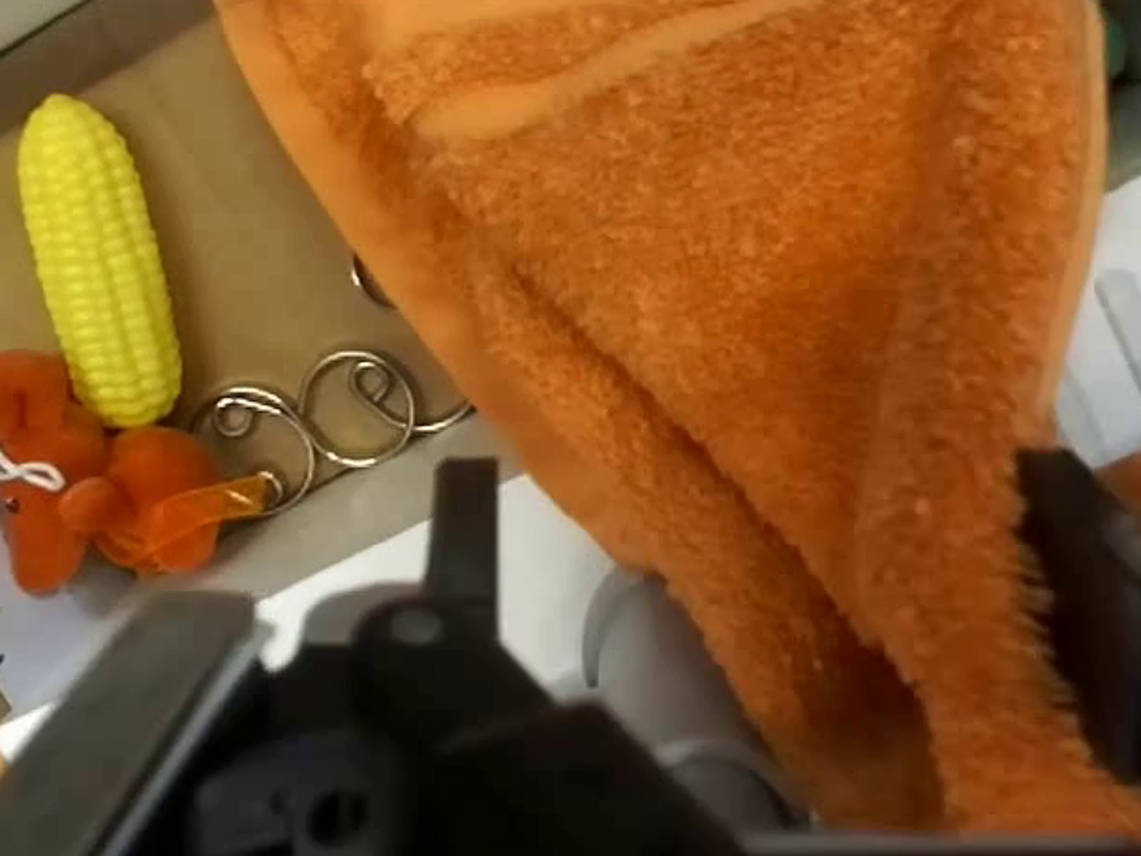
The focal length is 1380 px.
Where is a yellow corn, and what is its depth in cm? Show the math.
Pixel: (81, 194)
Endpoints: (56, 96), (138, 424)
Apparent span = √((138 - 56)² + (424 - 96)²) = 338 px
True span ≈ 9.3 cm
Distance from the camera = focal length × true span / apparent span = 1380 × 9.3 / 338 = 38.0 cm
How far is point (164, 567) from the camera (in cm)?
38.2
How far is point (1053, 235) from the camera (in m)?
0.174
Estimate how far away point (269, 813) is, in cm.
10.4
